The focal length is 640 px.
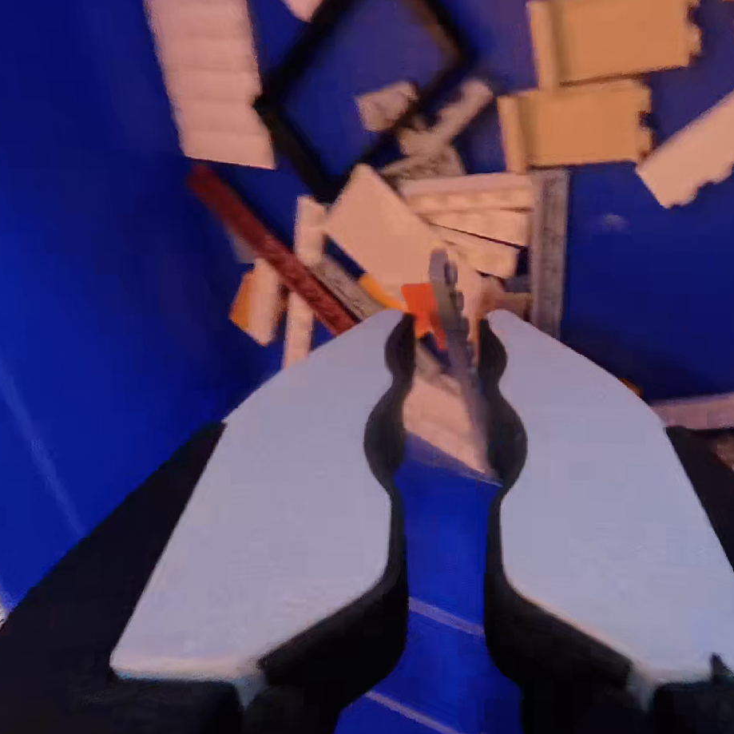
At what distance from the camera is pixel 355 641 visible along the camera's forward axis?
0.073m

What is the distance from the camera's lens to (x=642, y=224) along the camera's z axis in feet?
0.458

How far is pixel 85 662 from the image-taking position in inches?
2.68

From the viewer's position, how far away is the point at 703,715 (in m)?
0.057

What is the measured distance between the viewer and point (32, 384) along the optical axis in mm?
183

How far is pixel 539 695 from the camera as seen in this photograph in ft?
0.244

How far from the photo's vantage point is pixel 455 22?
5.51 inches

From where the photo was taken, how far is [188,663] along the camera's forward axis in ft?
0.218
